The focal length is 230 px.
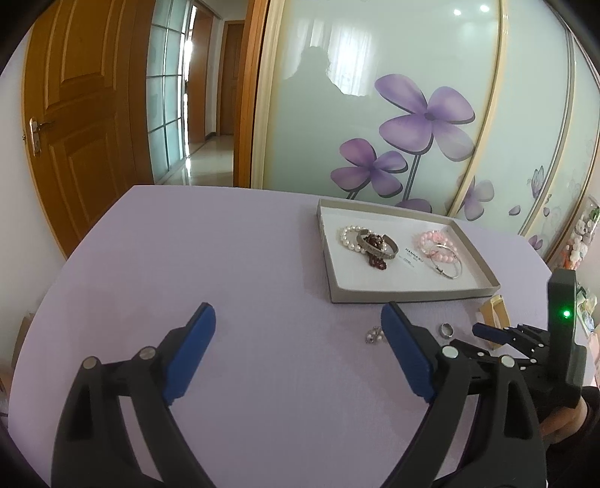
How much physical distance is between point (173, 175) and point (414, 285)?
250.9cm

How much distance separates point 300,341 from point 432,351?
0.156 meters

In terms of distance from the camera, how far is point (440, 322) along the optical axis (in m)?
0.242

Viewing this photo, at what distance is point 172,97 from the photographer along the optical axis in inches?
67.27

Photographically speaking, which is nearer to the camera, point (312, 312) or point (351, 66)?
point (312, 312)

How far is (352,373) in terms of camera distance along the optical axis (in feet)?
0.617

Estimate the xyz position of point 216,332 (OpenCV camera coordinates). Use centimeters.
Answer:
(-8.0, 8.5, 20.3)

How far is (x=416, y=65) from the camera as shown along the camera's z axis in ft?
1.611

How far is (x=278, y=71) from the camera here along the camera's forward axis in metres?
0.528

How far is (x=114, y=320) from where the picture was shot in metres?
0.181

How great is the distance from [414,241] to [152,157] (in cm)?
209.6

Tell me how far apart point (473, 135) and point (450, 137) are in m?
0.122

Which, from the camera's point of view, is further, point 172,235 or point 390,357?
point 172,235

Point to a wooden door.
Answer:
[75, 124]

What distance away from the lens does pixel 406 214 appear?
1.314 feet

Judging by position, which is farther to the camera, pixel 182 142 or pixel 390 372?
pixel 182 142

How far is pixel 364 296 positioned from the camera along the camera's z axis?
243mm

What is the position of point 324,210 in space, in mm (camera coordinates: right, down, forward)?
(43, -57, 378)
